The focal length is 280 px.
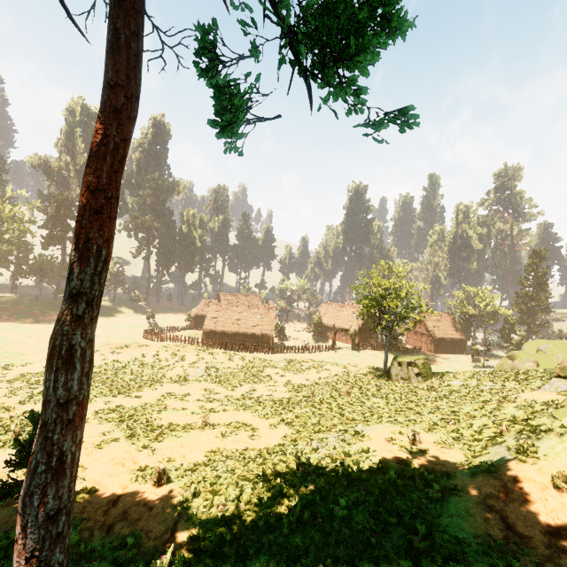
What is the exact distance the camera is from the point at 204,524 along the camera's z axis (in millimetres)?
9008

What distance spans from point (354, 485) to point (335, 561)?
3028mm

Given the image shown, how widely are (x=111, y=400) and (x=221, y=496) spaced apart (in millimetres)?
14933

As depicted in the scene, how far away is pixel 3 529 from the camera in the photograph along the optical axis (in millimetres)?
8953

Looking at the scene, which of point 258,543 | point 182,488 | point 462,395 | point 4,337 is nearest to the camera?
point 258,543

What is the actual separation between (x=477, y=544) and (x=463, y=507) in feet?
4.54

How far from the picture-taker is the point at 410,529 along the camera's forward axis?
307 inches

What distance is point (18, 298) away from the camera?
5941 centimetres

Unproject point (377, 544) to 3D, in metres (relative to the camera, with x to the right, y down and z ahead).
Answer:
(2.48, 6.86, 7.46)

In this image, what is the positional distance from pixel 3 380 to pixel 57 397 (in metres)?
27.8

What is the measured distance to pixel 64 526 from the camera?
4.73 meters

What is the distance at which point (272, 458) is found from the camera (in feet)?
43.6

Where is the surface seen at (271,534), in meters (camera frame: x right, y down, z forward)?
(-0.35, 7.30, 8.23)

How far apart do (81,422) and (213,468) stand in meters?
9.85

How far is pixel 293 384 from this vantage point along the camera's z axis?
28.5m

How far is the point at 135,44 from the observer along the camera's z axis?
486 cm

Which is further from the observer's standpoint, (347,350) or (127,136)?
(347,350)

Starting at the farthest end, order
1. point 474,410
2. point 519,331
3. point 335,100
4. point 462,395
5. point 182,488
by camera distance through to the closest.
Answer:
point 519,331, point 462,395, point 474,410, point 182,488, point 335,100

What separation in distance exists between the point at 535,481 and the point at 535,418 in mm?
3401

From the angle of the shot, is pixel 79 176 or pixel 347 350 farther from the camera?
pixel 79 176

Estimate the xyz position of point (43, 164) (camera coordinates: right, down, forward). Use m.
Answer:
(-61.39, -30.53, 72.62)

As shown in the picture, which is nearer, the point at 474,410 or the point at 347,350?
the point at 474,410

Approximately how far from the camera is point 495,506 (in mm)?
8188
